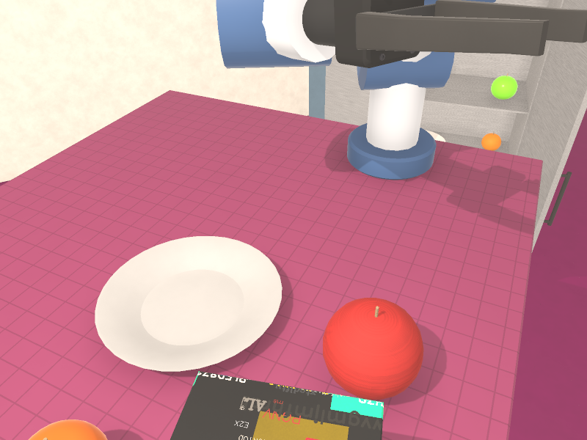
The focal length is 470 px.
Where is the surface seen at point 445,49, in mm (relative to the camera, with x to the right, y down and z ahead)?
(93, -104, 290)

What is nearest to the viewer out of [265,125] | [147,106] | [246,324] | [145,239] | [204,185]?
[246,324]

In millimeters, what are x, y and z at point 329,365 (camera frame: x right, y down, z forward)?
(29, 119, 387)

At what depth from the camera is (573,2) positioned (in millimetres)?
1176

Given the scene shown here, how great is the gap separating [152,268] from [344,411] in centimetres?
35.0

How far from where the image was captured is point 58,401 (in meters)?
0.408

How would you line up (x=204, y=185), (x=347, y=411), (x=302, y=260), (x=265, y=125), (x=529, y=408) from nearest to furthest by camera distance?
(x=347, y=411), (x=302, y=260), (x=204, y=185), (x=265, y=125), (x=529, y=408)

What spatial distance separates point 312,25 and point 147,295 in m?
0.314

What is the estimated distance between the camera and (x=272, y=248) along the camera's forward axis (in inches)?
22.29

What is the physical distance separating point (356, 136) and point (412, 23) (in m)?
0.421

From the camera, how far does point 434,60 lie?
0.592 m

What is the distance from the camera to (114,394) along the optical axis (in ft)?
1.353

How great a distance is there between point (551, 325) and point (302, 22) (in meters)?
1.630

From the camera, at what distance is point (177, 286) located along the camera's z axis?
1.679 ft

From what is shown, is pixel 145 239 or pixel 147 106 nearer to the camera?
pixel 145 239

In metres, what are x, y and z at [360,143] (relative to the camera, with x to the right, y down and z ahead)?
(0.099, -0.113, 0.700)

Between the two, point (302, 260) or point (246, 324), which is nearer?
point (246, 324)

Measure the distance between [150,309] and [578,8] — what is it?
122.0 cm

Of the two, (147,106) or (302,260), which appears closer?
(302,260)

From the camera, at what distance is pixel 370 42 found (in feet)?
1.064

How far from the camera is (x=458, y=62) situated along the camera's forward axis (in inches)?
65.85

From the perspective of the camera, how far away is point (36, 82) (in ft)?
7.544

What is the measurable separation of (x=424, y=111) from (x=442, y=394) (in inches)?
61.49
